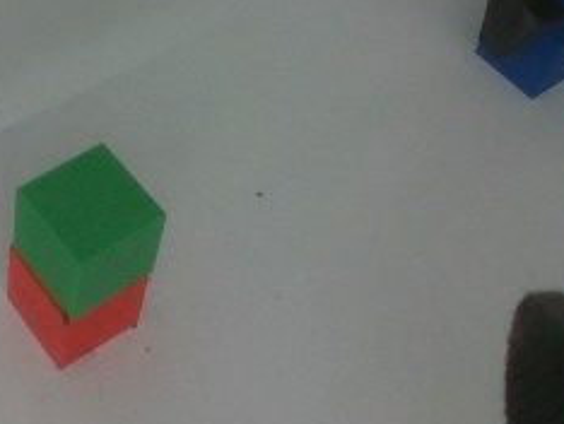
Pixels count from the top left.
the green cube at (85, 213) real width ... 6.6 centimeters
depth order the matte blue cube at (557, 51) vs the green cube at (85, 213) - farther ... the matte blue cube
